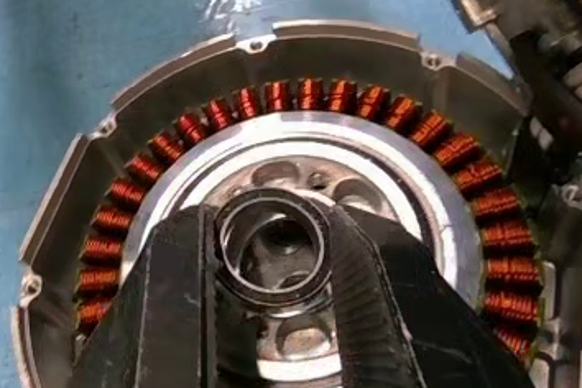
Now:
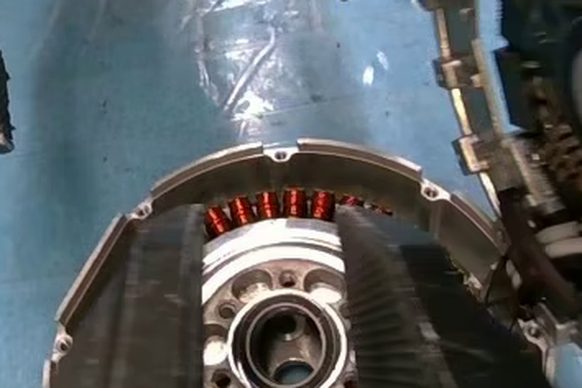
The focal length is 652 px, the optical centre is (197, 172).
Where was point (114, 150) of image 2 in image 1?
[89, 65]
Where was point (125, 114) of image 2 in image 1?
[99, 26]
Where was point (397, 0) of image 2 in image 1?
out of view
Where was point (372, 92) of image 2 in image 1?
out of view
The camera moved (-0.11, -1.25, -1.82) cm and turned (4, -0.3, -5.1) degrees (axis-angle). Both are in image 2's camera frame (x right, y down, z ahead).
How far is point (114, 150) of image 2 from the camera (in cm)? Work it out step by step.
In image 1: (89, 65)
Lens distortion: small
Without the rotation = (89, 65) rotated by (-4, 0.3, 5.1) degrees = (101, 102)
Shift in y = 102 - 150 = -48 px
Pixels from centre = 102 - 172 = -70 px
Depth = (focal length · move down - pixels from centre · move ahead) / shift = (652 · (-1.25) - (-70) · (-1.82)) / (-48) = (-815 - 127.4) / (-48) = -942.4 / (-48) = 19.6 cm
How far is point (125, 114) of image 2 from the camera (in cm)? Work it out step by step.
In image 1: (99, 26)
Lens distortion: small
Without the rotation = (99, 26) rotated by (-4, 0.3, 5.1) degrees = (115, 65)
Shift in y = 65 - 114 = -49 px
Pixels from centre = 65 - 172 = -107 px
Depth = (focal length · move down - pixels from centre · move ahead) / shift = (652 · (-1.25) - (-107) · (-1.82)) / (-49) = (-815 - 194.74) / (-49) = -1009.74 / (-49) = 20.6 cm
